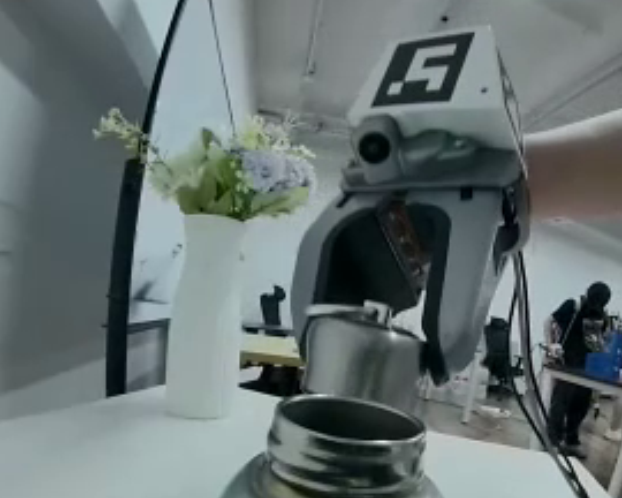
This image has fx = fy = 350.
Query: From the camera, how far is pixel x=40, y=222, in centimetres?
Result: 75.7 centimetres
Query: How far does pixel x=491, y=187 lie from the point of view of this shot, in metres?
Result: 0.161 metres
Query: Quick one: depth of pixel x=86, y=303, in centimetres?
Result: 97.7 centimetres
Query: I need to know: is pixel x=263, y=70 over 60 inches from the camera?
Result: Yep
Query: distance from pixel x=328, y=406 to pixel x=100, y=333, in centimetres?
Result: 122.9 centimetres
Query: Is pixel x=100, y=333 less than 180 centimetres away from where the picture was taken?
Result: Yep
